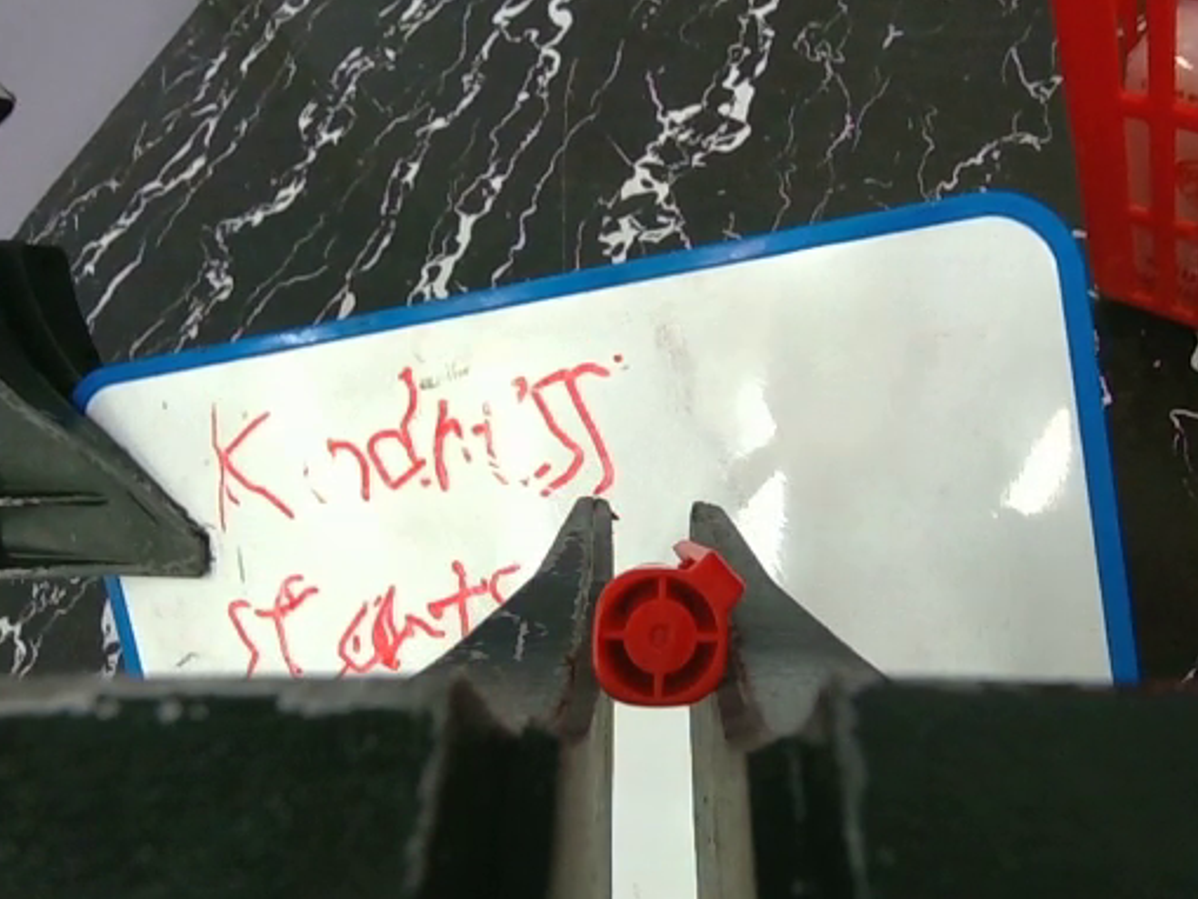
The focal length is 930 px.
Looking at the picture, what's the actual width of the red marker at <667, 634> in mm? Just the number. 13
